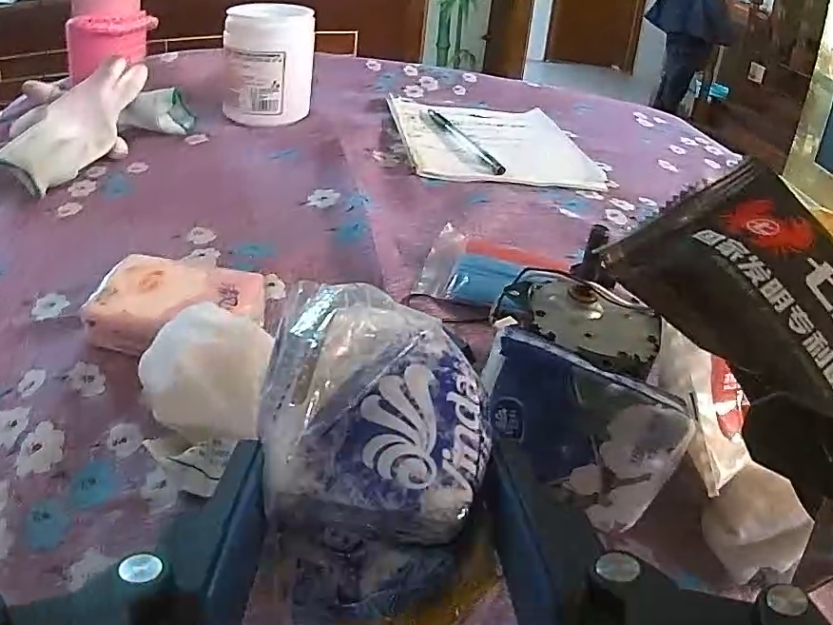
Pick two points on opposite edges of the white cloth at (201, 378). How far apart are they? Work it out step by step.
True size ≈ 5.3 cm
Endpoints: (189, 441), (216, 303)
Size in the image = √((216 − 189)² + (441 − 303)²) = 141 px
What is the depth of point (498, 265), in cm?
31.0
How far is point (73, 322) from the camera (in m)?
0.270
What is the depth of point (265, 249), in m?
0.342
